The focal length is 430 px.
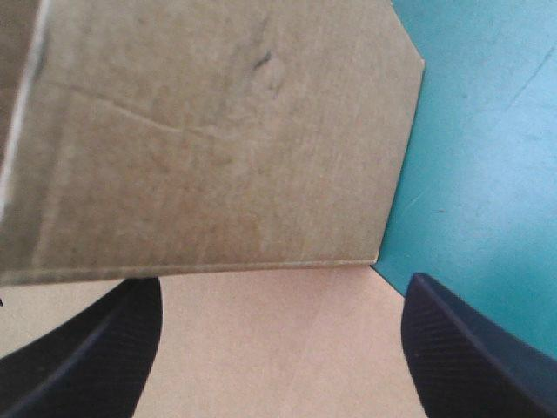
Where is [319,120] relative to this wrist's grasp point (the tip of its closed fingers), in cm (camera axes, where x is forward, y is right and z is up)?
(1.5, 1.2, 5.4)

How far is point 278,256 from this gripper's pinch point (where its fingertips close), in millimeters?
18

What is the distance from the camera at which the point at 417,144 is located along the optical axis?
21.2cm

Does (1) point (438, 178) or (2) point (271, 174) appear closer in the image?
(2) point (271, 174)

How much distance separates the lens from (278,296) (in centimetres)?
24.0

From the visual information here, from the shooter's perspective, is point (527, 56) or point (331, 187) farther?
point (527, 56)

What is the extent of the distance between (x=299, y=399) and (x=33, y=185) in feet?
0.652

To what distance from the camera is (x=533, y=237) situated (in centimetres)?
18.5

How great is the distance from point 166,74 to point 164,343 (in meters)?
0.231

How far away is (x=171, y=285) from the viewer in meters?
0.278

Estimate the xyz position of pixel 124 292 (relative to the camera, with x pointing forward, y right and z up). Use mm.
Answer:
(102, -36, -24)

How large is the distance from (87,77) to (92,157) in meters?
0.014

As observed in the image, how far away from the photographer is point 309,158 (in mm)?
137

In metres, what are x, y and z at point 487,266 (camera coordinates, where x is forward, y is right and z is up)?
(0.192, 0.093, -0.035)

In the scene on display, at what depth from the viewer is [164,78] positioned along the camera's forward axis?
0.087m

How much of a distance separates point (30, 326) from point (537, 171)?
392mm

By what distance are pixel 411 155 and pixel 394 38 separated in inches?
2.55

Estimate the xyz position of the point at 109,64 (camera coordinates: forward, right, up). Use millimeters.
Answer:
(78, -30, 23)

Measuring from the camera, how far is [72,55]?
0.073 m

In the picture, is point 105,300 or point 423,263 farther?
point 423,263

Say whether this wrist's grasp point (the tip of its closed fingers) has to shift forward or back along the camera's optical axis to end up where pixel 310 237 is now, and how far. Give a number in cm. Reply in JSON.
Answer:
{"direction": "forward", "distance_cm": 2.9}

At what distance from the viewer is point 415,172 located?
0.694 ft

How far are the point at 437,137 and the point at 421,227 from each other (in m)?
0.044

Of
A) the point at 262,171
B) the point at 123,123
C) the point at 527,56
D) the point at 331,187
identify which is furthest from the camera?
the point at 527,56

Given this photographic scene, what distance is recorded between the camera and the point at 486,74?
199 millimetres

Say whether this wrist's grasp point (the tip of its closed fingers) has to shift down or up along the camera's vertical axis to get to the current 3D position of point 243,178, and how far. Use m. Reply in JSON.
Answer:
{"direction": "up", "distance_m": 0.035}

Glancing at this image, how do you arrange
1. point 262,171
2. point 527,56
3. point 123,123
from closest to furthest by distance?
point 123,123, point 262,171, point 527,56
